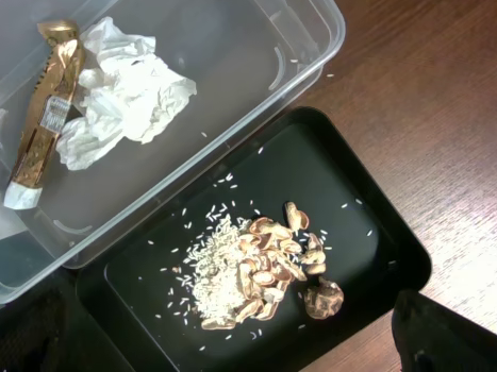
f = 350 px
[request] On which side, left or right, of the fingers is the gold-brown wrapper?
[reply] left
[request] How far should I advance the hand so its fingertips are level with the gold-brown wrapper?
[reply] 23.6 centimetres
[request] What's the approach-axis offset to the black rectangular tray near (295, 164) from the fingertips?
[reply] 22.7 centimetres
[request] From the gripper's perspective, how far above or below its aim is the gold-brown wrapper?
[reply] 2.1 centimetres up
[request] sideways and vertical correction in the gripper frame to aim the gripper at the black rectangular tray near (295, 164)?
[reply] 6.2 centimetres to the right and 4.9 centimetres down
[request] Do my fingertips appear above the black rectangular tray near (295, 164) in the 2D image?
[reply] no
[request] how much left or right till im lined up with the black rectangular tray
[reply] 6.2 centimetres to the right
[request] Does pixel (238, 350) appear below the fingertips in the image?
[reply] yes
